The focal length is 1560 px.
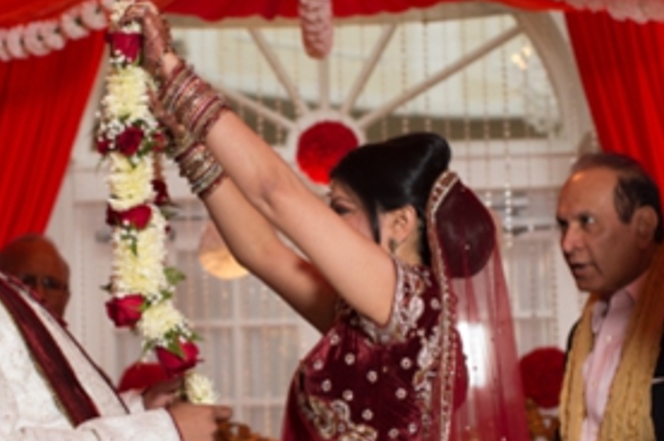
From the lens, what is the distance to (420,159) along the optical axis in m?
2.77

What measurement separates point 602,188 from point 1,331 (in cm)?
155

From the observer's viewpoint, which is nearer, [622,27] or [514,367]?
[514,367]

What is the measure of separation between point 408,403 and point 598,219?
1.08 metres

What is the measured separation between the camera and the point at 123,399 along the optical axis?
2853 mm

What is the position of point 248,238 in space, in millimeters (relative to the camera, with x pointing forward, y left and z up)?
(2873, 155, -33)

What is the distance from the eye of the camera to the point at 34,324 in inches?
101

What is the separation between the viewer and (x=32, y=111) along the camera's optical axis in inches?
205

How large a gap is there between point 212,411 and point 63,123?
288 cm

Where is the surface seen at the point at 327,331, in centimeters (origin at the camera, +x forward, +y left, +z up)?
(282, 1, -20)

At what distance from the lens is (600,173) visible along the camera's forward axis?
3554 mm

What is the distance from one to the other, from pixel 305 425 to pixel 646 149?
2567 mm

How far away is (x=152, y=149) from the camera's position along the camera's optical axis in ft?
8.64

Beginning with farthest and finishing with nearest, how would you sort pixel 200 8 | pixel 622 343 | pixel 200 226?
pixel 200 226 → pixel 200 8 → pixel 622 343

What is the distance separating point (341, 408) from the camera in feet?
8.60

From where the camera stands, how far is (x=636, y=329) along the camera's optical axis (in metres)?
3.51

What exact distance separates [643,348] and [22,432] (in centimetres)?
160

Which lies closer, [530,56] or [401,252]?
[401,252]

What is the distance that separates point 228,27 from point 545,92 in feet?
4.61

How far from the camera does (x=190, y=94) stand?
2597mm

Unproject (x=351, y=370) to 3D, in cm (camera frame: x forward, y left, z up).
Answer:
(264, -3, -25)

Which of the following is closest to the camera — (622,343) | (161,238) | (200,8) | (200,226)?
(161,238)

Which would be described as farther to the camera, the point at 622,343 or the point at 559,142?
the point at 559,142
